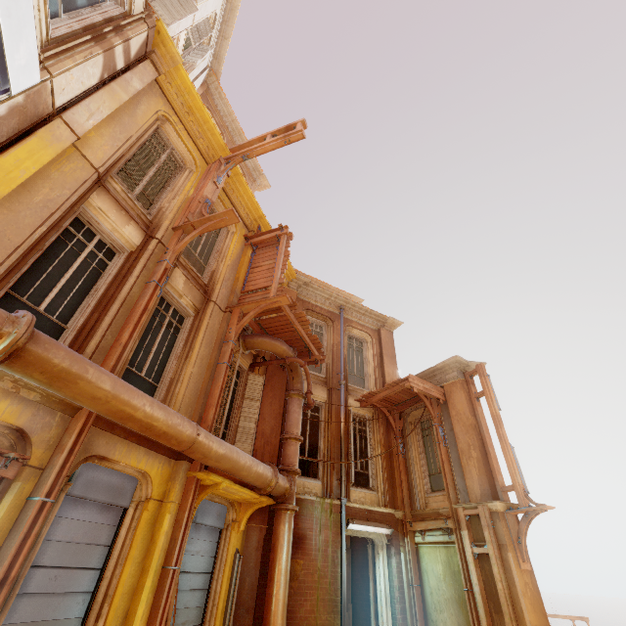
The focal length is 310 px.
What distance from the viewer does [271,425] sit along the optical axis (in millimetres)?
9930

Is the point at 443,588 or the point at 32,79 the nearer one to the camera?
the point at 32,79

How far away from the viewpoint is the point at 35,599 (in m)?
4.12

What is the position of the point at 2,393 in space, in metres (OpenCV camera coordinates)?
(-3.96, 1.03, 3.99)

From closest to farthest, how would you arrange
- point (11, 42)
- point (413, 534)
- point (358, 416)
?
point (11, 42), point (413, 534), point (358, 416)

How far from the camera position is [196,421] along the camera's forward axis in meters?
7.02

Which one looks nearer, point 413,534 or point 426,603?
point 426,603

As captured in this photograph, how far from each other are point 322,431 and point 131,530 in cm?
689

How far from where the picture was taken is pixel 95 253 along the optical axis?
20.1 feet

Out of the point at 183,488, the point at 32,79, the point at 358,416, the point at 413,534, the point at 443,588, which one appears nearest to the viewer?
the point at 32,79

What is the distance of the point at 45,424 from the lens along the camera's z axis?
4363 millimetres

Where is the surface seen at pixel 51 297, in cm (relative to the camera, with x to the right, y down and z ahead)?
(-433, -25, 518)

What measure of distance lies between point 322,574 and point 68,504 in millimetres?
6910

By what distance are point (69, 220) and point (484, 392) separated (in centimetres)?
1178

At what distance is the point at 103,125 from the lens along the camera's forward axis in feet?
20.6

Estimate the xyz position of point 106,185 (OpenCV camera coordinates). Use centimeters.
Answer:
(-413, -255, 624)

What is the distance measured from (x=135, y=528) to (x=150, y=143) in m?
8.64

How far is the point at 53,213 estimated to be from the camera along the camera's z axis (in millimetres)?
5039

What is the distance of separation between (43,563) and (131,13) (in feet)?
33.3

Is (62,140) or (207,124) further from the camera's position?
(207,124)

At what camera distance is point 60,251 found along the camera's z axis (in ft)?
18.0

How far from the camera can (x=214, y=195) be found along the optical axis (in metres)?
8.74

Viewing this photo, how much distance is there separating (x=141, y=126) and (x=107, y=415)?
6530mm
